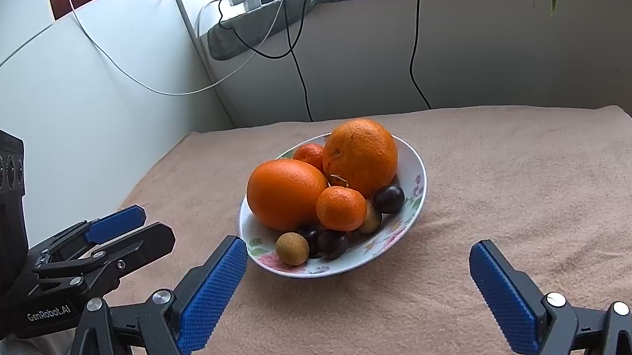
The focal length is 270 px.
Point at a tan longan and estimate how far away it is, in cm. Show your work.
Pixel: (292, 248)
Opposite edges: (280, 236), (305, 262)
Size in pixels = sqrt((305 - 280)**2 + (262 - 236)**2) = 36 px
Real size ~ 2.6 cm
Distance from the camera = focal length * real size / size in pixels = 270 * 2.6 / 36 = 19.5 cm
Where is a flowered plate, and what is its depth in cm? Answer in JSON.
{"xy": [417, 171], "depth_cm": 23.4}
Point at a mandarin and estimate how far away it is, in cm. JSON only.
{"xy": [341, 207], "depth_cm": 19.1}
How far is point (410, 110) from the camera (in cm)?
50.5
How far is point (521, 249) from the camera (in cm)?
17.6
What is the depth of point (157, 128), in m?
0.466
